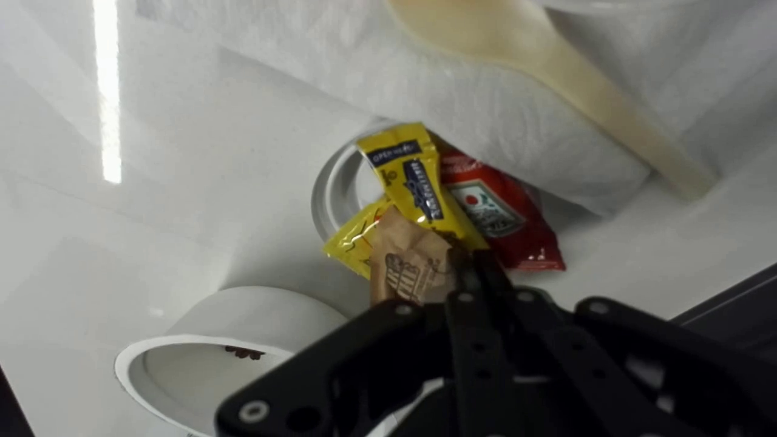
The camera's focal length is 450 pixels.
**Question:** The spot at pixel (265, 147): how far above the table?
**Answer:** 0 millimeters

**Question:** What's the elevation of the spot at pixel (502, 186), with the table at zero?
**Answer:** 16 millimeters

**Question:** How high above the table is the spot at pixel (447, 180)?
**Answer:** 16 millimeters

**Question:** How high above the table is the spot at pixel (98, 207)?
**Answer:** 0 millimeters

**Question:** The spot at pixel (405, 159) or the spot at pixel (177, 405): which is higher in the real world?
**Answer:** the spot at pixel (177, 405)

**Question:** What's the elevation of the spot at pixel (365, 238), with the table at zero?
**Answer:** 15 millimeters

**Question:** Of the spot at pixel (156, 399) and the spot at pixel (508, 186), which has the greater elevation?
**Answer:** the spot at pixel (156, 399)

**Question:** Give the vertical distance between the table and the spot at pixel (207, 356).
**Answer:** 18 millimeters

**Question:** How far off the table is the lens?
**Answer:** 145 millimeters

